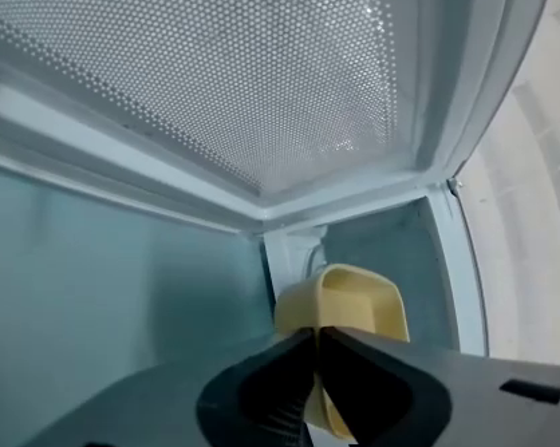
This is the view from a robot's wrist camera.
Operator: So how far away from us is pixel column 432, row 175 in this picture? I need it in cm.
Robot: 15.1 cm
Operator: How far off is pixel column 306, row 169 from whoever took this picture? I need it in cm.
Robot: 15.6 cm
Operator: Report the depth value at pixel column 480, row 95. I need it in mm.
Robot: 64 mm
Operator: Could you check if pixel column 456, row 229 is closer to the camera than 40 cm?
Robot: yes
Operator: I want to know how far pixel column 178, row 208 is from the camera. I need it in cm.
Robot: 16.2 cm
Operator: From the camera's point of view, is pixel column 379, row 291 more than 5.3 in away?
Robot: yes
